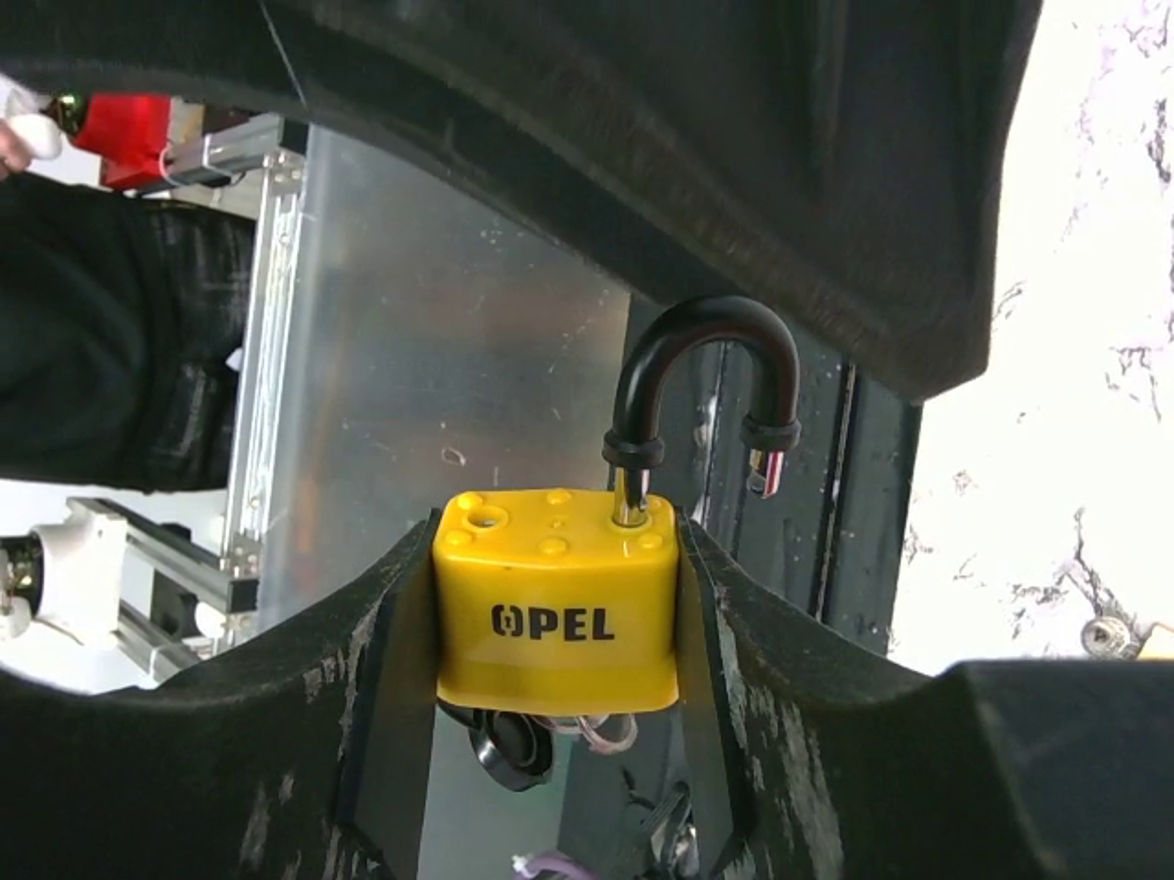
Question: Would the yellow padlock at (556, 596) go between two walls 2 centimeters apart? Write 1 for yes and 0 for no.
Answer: 0

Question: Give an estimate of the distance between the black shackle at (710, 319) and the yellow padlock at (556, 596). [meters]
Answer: Around 0.052 meters, point to point.

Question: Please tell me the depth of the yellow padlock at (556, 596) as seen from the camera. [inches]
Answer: The depth is 4.8 inches.

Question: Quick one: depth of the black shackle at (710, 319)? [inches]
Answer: Somewhere near 4.5 inches.

